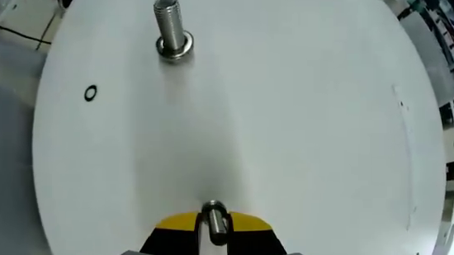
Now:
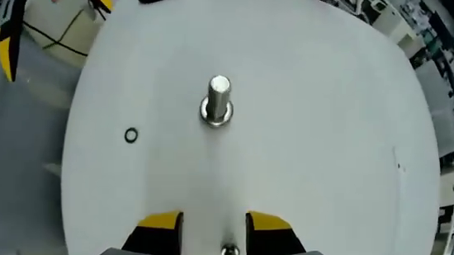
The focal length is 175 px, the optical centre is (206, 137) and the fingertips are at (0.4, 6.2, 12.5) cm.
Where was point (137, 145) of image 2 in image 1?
[97, 101]
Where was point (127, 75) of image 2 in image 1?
[88, 41]
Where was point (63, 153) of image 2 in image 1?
[33, 136]
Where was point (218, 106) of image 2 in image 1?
[171, 30]
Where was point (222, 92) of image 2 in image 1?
[168, 9]
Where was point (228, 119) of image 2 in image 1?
[188, 49]
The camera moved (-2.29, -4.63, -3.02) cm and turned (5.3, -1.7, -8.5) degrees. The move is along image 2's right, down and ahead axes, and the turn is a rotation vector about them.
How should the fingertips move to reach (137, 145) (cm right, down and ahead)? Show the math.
Match in image 1: (97, 101)
Lens distortion: too large to triangulate
Depth by eye ≈ 18.8 cm
Right of the camera ≈ -7.8 cm
Down from the camera ≈ 0.9 cm
From the fingertips = (right, down, depth) − fingertips = (-7.8, 0.9, 18.8) − (0.4, 6.2, 12.5) = (-8.2, -5.3, 6.3) cm
Would the fingertips close on that exact spot? no
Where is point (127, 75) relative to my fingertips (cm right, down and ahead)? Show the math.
Match in image 1: (88, 41)
Lens distortion: too large to triangulate
Depth by eye ≈ 21.4 cm
Right of the camera ≈ -10.9 cm
Down from the camera ≈ -8.6 cm
From the fingertips = (right, down, depth) − fingertips = (-10.9, -8.6, 21.4) − (0.4, 6.2, 12.5) = (-11.3, -14.8, 8.9) cm
Would the fingertips close on that exact spot? no
